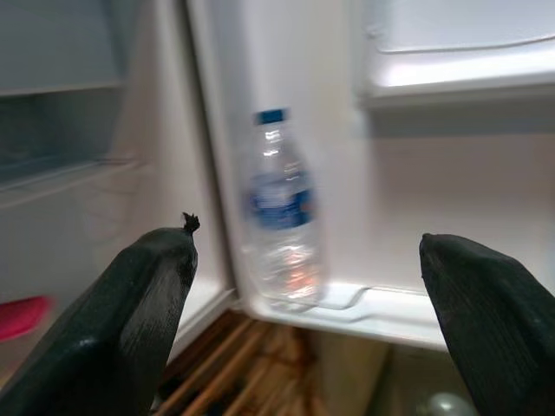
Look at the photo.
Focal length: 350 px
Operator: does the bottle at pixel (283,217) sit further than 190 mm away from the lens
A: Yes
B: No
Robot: A
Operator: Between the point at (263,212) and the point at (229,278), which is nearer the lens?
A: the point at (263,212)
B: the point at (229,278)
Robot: A
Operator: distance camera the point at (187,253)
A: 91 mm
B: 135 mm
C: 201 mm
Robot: A
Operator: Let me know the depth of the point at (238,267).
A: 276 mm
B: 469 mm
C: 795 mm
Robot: B
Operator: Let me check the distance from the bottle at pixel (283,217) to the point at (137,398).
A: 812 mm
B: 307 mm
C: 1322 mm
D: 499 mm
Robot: B
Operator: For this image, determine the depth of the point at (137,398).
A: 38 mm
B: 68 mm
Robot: B
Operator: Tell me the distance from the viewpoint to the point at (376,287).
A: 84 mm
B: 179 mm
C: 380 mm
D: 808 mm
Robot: C
